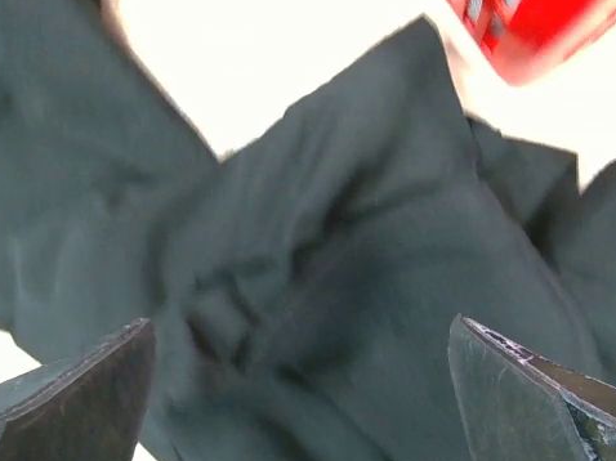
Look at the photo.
Best lateral move for the gripper to line up with the red basket at [531, 7]: right.
The garment at [302, 271] lies, in relation to the red basket at [531, 7], on the left side of it in the image.
In image terms, the vertical direction the red basket at [531, 7] must move to reach the garment at [302, 271] is down.
